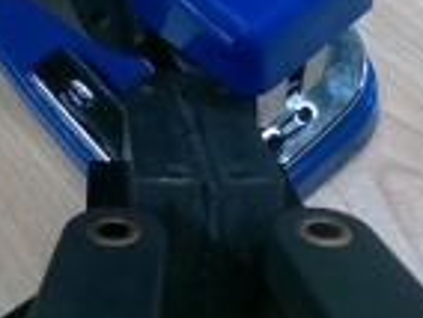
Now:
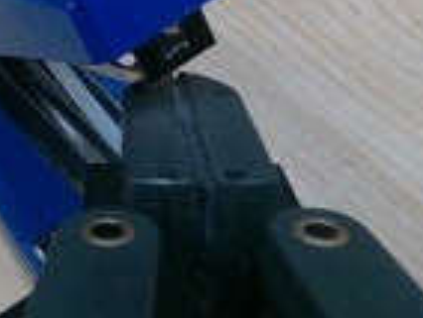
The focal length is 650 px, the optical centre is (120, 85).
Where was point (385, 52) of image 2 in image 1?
out of view
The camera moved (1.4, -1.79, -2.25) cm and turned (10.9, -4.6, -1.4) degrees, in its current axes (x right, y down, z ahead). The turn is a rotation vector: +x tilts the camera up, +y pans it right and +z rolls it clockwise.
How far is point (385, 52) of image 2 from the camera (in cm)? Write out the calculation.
Same point in image 1: out of view, so can't triangulate
Depth by eye ≈ 19.3 cm
